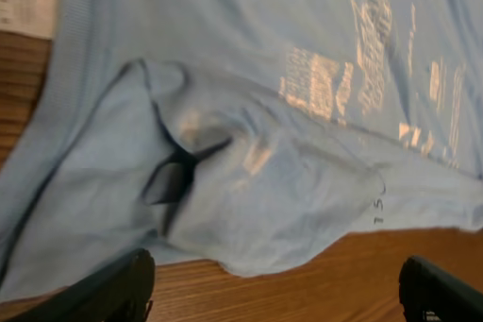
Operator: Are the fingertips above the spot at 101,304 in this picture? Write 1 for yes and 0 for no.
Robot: 1.
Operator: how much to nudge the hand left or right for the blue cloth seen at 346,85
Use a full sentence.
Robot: The side offset from the fingertips to the blue cloth seen at 346,85 works out to 5.9 cm right.
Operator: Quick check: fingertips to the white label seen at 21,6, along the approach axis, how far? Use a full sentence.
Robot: The gripper's remaining advance to be level with the white label seen at 21,6 is 7.7 cm.
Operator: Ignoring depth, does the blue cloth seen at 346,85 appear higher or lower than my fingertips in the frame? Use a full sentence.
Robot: In the frame, the blue cloth seen at 346,85 appears higher than the fingertips.
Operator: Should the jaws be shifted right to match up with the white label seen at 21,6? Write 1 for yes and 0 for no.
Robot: 0
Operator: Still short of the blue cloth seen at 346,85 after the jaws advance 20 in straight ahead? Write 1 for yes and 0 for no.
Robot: 0
